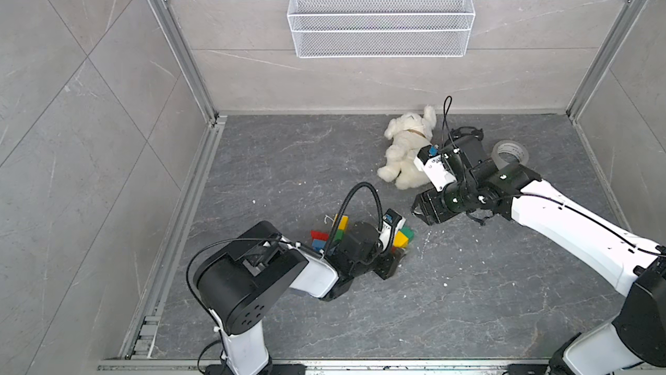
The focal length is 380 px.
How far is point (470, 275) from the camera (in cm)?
89.6
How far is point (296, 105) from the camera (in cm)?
125.8
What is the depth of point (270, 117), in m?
1.230
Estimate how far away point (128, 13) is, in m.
0.855
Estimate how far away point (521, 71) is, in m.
1.152
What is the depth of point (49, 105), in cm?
65.7
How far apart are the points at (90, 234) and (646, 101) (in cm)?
130.7
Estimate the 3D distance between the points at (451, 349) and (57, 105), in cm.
88.7
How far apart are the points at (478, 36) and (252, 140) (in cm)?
72.8
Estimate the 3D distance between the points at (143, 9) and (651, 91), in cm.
126.6
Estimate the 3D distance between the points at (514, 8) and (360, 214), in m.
0.673
